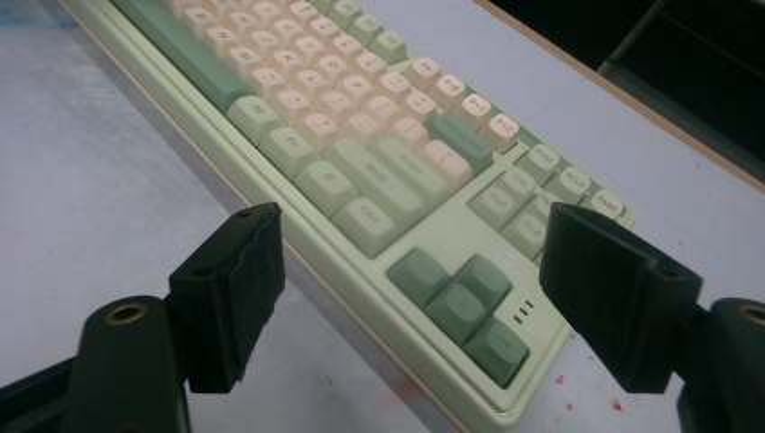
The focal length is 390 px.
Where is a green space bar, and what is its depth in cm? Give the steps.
Location: (206, 71)
Endpoints: (169, 59), (194, 34)
Size in the image = √((194 - 169)² + (59 - 34)²) = 35 px
Actual size ≈ 1.7 cm
Depth = focal length × actual size / size in the image = 390 × 1.7 / 35 = 18.9 cm
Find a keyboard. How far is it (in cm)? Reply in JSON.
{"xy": [415, 184], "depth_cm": 17.2}
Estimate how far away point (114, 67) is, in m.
0.20
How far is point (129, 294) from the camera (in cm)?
13.5
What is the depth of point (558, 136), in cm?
30.6
